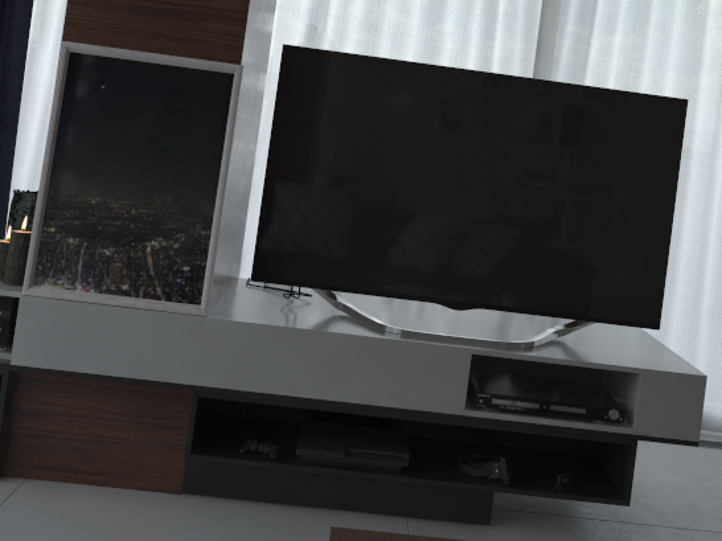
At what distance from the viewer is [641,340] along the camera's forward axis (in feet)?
12.6

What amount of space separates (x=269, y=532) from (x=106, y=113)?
3.97ft

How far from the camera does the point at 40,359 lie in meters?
3.33

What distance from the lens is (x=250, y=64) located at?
11.6 feet

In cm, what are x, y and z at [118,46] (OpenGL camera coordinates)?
(-68, 62, -328)

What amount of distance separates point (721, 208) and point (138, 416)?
8.63 feet

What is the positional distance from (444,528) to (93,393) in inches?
41.1

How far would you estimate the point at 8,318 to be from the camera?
338cm

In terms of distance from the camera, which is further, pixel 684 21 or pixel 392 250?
pixel 684 21

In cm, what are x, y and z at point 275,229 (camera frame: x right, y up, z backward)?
(-25, 12, -349)

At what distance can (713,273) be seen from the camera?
15.9ft

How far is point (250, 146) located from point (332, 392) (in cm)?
97

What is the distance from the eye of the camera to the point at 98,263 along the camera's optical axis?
10.9ft

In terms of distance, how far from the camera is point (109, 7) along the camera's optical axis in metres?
3.27

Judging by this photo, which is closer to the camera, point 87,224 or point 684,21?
point 87,224

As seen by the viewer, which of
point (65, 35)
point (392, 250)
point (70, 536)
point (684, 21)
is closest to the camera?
point (70, 536)

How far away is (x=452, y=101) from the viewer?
3.44 metres

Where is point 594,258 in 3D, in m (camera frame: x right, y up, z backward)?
(0.70, 0.03, -3.49)

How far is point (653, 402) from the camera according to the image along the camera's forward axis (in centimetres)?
333

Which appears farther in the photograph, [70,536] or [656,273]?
[656,273]

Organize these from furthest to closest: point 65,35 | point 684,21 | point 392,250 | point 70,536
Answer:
1. point 684,21
2. point 392,250
3. point 65,35
4. point 70,536

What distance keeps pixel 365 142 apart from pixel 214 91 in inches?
18.6

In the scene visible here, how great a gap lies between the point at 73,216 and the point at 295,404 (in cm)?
80
